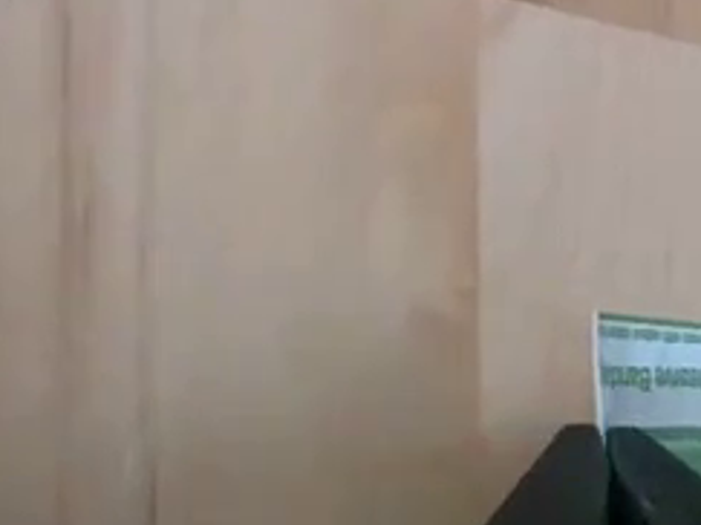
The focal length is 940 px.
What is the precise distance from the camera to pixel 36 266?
0.083 metres

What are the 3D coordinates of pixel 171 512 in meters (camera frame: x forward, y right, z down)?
(0.086, -0.015, 0.022)

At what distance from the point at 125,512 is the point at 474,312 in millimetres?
39

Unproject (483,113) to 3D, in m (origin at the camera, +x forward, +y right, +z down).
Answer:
(0.102, 0.015, -0.016)

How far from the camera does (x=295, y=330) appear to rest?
0.301ft

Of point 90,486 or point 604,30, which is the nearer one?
point 90,486

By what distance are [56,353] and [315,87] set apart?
3.4 cm

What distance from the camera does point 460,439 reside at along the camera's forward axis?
3.86 inches

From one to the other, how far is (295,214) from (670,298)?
4.9 centimetres

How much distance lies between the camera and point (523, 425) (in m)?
0.101

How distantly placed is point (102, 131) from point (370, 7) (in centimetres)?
3.0

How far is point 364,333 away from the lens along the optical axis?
0.310ft

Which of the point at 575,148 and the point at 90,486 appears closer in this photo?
the point at 90,486

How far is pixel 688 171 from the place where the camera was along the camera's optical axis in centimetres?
11.4

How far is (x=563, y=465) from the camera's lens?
0.291ft

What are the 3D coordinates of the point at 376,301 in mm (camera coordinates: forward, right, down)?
(95, 3, 4)

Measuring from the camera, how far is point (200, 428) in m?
0.087

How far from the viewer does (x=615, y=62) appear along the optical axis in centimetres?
11.0

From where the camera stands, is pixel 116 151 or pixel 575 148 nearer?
pixel 116 151

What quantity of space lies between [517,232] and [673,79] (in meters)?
0.032
